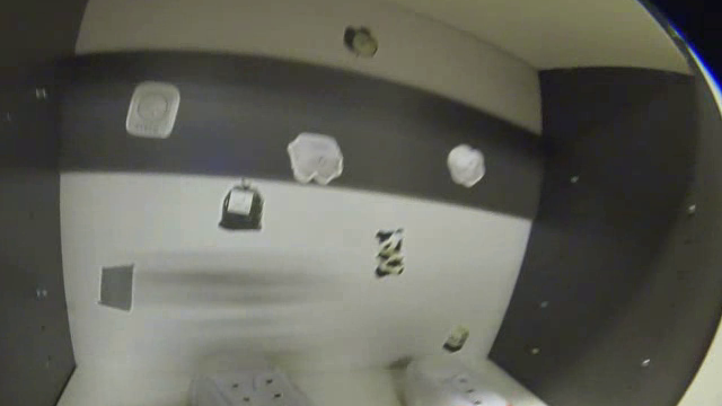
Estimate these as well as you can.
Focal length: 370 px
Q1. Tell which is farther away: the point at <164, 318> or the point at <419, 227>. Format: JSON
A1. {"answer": "point at <419, 227>"}

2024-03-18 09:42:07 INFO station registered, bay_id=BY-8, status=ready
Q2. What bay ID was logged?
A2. BY-8

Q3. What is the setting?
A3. Inside a pale box-like space with dark sides

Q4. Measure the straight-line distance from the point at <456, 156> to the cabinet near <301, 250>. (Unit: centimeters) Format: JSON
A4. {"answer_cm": 18.9}

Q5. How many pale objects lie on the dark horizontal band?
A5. Three

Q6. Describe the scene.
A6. A distorted, dim view shows what looks like the inside of a pale box or cabinet with dark side panels. Several small items are scattered across a light surface and a dark band, including whitish rounded shapes and a flat grey piece. Two pale objects with dark spots are partly visible at the bottom edge.

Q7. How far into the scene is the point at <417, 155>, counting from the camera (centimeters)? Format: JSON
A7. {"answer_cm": 33.7}

